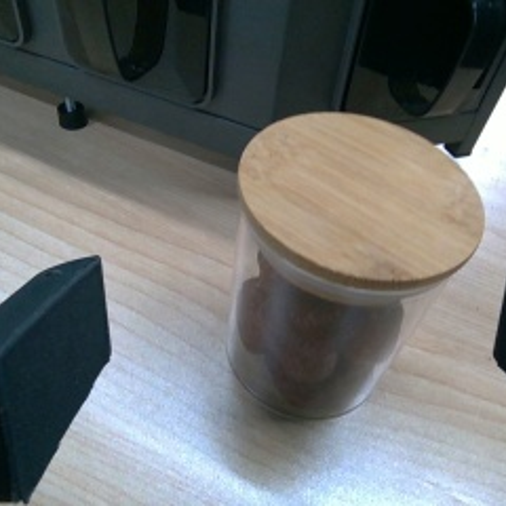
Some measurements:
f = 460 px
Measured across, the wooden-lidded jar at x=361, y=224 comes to 6.0 centimeters.
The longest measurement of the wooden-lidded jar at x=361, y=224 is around 10.4 centimeters.
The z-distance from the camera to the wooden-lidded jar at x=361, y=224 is 11.4 centimeters.
